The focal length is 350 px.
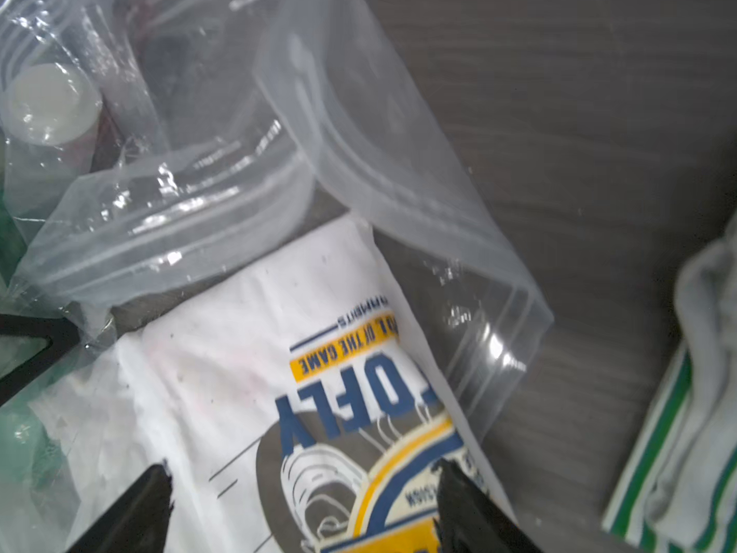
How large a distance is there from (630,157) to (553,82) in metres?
0.05

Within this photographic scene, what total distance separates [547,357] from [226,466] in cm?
16.9

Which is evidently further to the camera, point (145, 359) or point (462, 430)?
point (145, 359)

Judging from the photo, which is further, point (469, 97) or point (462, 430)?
point (469, 97)

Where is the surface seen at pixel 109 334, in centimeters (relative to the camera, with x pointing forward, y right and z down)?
(20.3, -16.8, 3.5)

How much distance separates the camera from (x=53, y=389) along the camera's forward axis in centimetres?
18.7

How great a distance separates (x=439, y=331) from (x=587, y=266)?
0.07 meters

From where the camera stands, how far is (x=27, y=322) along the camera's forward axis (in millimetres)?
167

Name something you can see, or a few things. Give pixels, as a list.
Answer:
- vacuum bag (207, 210)

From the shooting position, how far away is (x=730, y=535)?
0.15 m

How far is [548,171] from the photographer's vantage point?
186mm

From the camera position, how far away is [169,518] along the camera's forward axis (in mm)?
68

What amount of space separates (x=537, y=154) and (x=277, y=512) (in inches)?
8.32

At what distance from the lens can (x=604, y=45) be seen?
18.6cm

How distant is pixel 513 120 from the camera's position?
0.19 m

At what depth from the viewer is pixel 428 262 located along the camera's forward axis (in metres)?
0.19

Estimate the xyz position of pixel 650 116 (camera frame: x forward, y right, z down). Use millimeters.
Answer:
(181, 126, -68)

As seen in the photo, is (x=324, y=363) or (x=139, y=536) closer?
(x=139, y=536)
